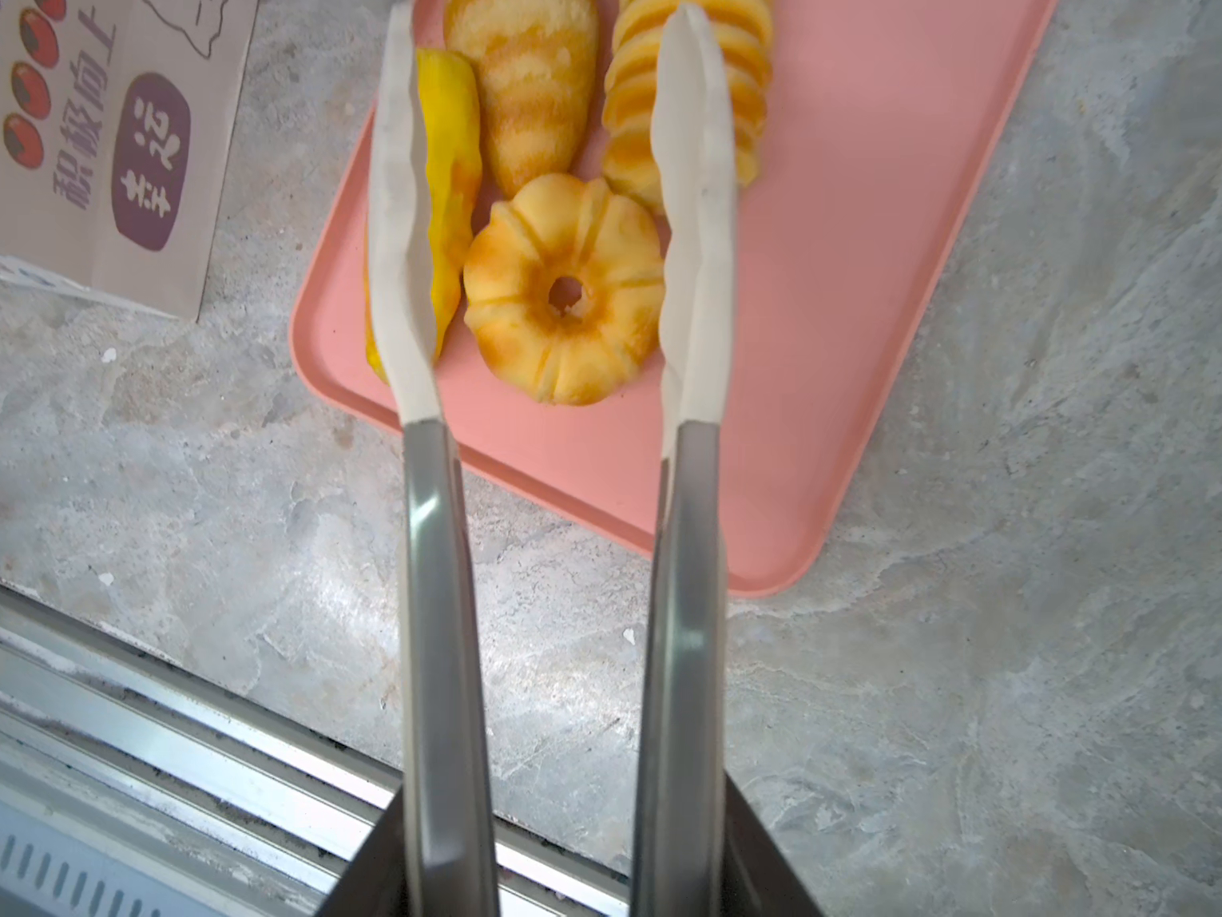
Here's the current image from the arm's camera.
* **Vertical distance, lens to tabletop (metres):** 0.262
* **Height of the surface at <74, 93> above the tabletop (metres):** 0.072
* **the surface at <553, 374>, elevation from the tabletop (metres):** 0.051
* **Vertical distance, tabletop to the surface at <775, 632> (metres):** 0.000
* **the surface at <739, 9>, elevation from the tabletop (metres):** 0.046
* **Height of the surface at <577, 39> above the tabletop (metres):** 0.035
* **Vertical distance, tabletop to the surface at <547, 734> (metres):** 0.000
